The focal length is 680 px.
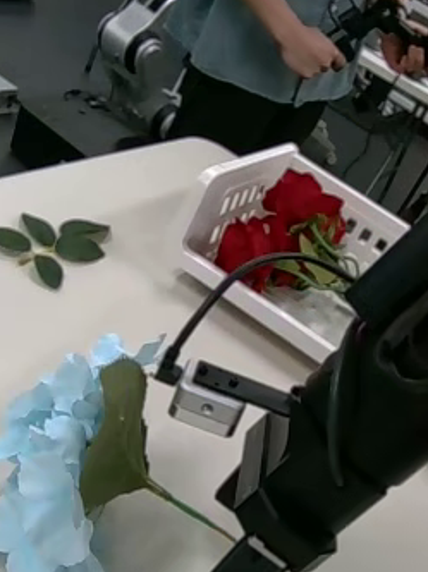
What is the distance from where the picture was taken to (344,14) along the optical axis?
1353mm

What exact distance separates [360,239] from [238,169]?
0.227 meters

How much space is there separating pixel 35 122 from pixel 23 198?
171.0cm

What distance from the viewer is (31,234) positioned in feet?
2.376

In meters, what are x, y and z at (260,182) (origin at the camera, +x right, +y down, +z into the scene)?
(0.060, -0.130, 0.867)

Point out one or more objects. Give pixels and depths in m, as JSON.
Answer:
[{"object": "white tray", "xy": [246, 200], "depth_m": 0.851}]

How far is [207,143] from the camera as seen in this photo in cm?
116.5

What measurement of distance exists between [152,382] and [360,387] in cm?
28.4

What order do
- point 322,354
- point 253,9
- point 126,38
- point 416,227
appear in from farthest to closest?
1. point 126,38
2. point 253,9
3. point 322,354
4. point 416,227

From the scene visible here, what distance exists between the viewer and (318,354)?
700 millimetres

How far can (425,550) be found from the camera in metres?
0.561

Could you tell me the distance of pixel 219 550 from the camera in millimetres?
484

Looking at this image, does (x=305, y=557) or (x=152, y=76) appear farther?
(x=152, y=76)

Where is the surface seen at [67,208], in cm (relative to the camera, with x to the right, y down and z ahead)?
(-16.6, -8.7, 80.5)

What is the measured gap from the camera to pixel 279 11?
1239 millimetres

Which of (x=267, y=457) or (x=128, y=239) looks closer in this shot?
(x=267, y=457)

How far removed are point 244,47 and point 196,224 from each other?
2.317 ft

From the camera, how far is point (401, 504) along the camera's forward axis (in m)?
0.601
